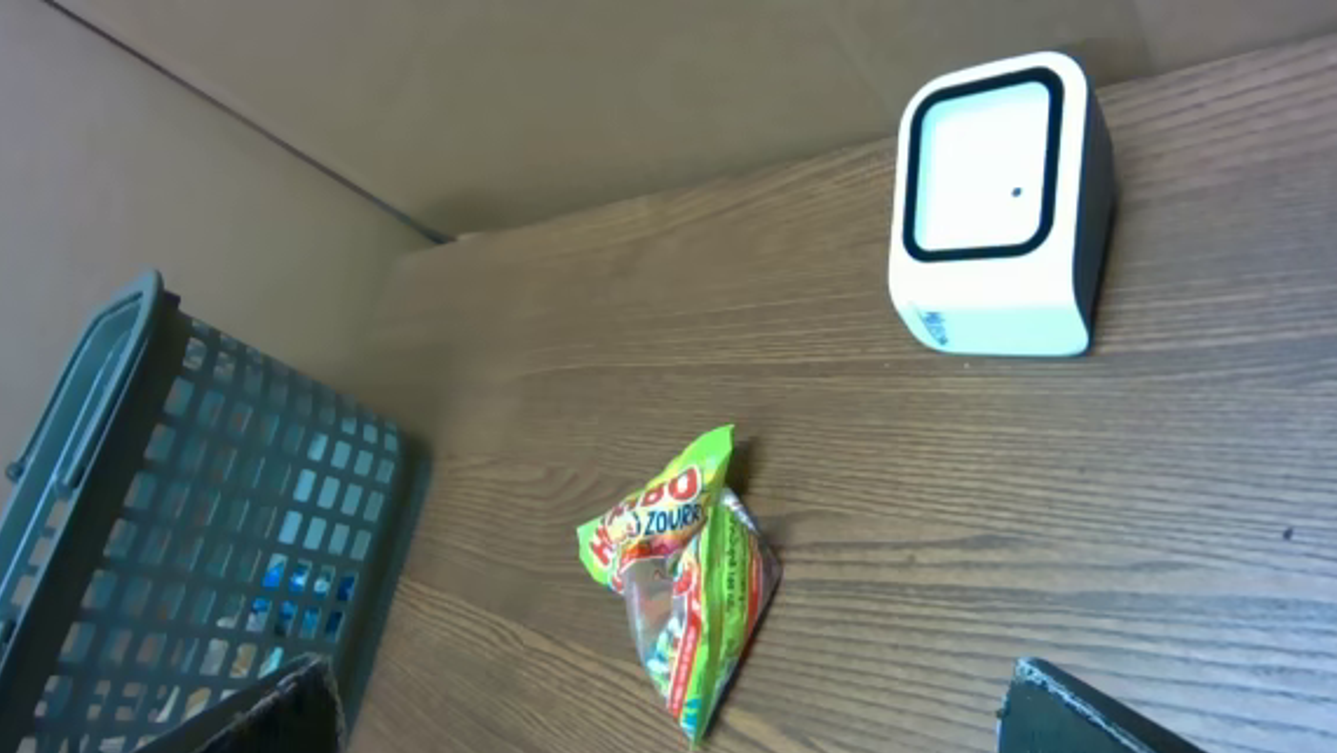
**Question:** Starting at the middle of the photo, does the path to the white scanner at (1005,198) head towards or away from the left border?
**Answer:** away from

**Question:** Is the grey basket at (195,552) most distant from the right or left edge of the photo?
**Answer:** right

**Question:** If the robot was trying to centre the grey basket at (195,552), did its aim overshoot to the right?
**Answer:** yes

**Question:** If the photo were mistakenly rotated 180 degrees and then flipped left-to-right, which side of centre would the white scanner at (1005,198) be on, left or right?
**Answer:** right

